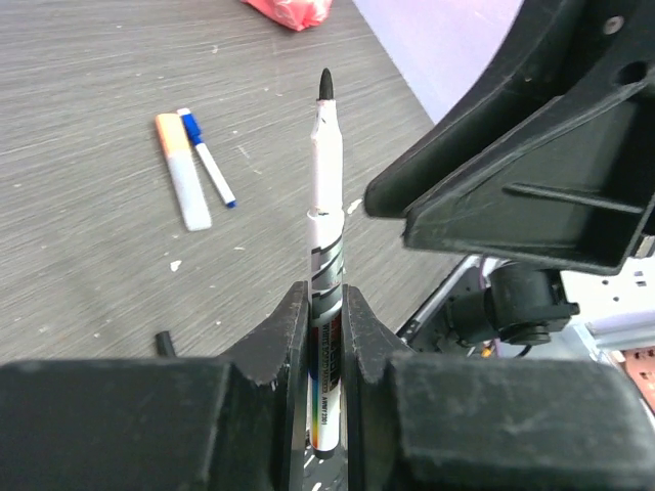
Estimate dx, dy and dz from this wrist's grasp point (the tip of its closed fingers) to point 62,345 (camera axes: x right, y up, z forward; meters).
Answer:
(-0.188, -0.053, 0.135)

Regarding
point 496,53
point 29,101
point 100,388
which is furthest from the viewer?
point 29,101

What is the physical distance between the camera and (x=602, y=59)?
12.3 cm

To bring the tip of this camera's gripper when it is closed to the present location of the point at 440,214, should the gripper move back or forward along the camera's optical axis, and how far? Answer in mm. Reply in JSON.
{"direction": "back", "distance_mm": 30}

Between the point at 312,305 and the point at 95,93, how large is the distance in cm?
36.2

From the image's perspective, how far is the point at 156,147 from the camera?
0.38 meters

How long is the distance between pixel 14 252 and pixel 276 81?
0.34m

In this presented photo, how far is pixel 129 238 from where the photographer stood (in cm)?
33.7

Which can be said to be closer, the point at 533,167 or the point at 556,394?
the point at 556,394

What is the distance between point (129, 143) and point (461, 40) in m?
0.55

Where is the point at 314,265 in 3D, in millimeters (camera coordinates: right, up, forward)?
(-4, -5, 110)

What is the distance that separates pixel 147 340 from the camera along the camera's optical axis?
1.041 feet

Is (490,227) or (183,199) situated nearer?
(490,227)

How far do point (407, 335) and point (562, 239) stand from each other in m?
0.35

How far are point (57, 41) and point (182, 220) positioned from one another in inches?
7.86

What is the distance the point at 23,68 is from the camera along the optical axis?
33.7 centimetres

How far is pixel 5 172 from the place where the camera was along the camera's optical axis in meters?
0.30

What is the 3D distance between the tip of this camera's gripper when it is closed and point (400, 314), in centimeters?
35.2

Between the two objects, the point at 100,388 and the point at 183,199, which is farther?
the point at 183,199

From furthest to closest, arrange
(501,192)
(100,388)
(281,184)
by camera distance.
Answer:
(281,184)
(501,192)
(100,388)

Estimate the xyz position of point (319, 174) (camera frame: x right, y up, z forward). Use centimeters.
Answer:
(-0.2, 1.8, 9.8)

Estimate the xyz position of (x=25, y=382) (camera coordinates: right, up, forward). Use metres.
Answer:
(-0.025, -0.011, 0.033)

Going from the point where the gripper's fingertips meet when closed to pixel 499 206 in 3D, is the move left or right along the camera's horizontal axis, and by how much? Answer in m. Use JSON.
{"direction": "right", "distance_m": 0.057}

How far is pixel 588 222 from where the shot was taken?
0.466 ft

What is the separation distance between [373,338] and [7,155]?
13.74 inches

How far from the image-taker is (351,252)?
47.2 cm

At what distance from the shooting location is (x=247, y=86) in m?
0.47
